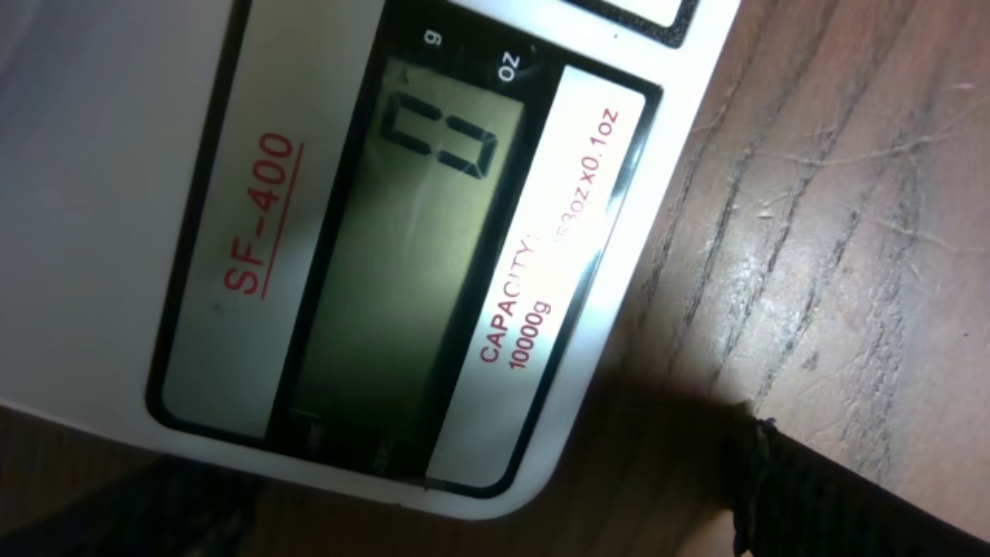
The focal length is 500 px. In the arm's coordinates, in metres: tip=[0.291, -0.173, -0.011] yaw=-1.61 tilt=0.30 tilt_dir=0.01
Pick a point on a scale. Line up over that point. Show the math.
Scale: at (334, 187)
Going straight down, the gripper lands at: (493, 456)
Error right in the image ≈ -0.022 m
Error up in the image ≈ 0.049 m
Image right, in the arm's axes = (cos(yaw), sin(yaw)) = (cos(-1.61), sin(-1.61)) = (-0.039, -0.999)
Image up, in the arm's axes = (-sin(yaw), cos(yaw)) = (0.999, -0.039)
Move = error right × image right + error up × image up = -0.022 × (-0.039, -0.999) + 0.049 × (0.999, -0.039) = (0.050, 0.020) m
Target = tip + move = (0.291, -0.173) + (0.050, 0.020) = (0.341, -0.153) m
Length of the move = √(0.050² + 0.020²) = 0.054 m
Already lined up (within 0.02 m)? 0.054 ≥ 0.02, so no
